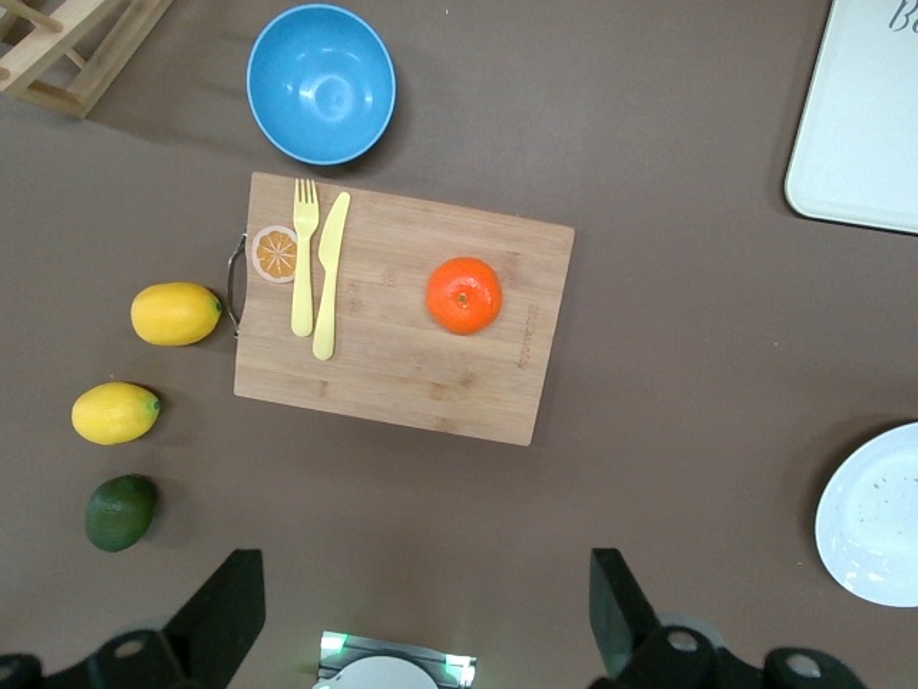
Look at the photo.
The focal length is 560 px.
The real width of the orange at (464, 287) is roughly 71mm.
Of the white plate at (868, 505) and the orange at (464, 287), the one in front from the camera's view is the orange.
The camera sees the cutting board at (403, 372) at a depth of 594mm.
